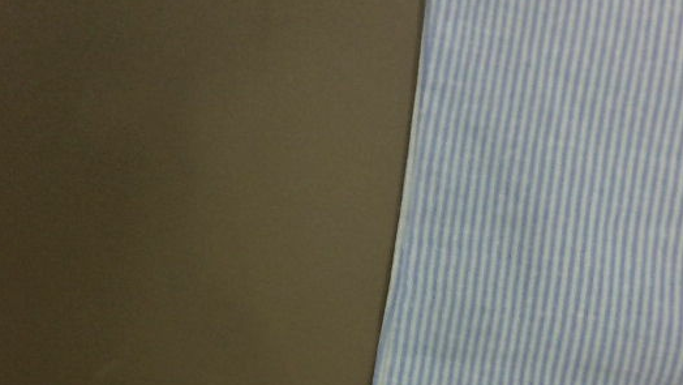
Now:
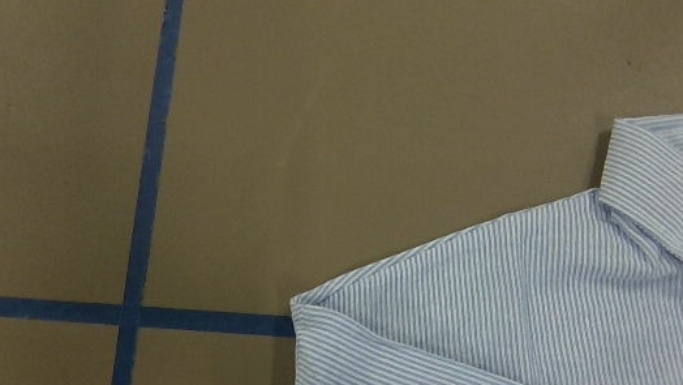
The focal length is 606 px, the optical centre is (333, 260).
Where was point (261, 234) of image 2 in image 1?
out of view
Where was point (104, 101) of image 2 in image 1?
out of view
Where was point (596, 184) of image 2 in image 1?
out of view
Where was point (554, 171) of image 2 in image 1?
out of view
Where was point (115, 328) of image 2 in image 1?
out of view
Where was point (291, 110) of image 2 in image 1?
out of view
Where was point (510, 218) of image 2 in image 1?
out of view
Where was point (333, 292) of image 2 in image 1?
out of view
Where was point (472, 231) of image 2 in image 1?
out of view
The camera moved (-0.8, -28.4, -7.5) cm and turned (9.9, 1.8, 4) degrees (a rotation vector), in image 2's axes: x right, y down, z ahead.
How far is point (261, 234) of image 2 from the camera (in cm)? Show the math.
In image 1: out of view, so can't triangulate
Estimated depth ≈ 29.7 cm
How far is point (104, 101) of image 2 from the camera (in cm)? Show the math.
In image 1: out of view, so can't triangulate
Estimated depth ≈ 31.3 cm
